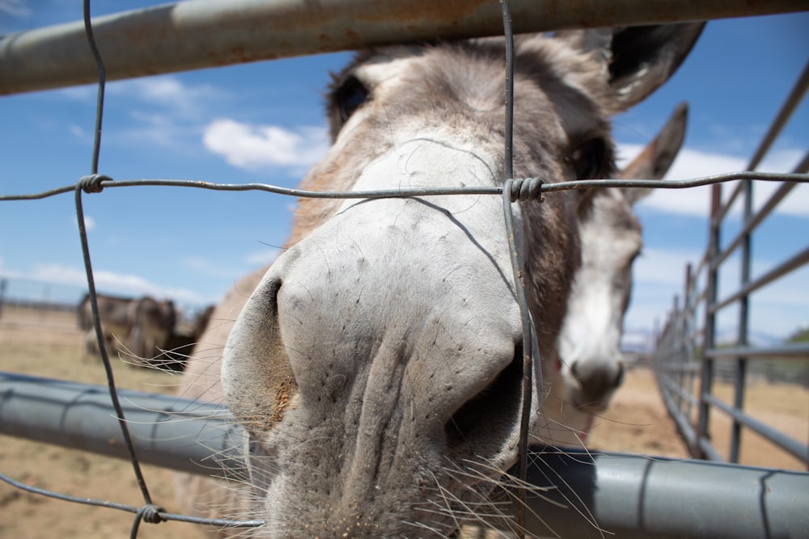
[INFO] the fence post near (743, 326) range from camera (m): 3.3
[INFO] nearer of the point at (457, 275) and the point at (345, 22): point at (457, 275)
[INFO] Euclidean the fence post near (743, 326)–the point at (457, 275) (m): 2.6
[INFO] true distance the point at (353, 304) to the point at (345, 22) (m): 0.8
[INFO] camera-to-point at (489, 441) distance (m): 1.3
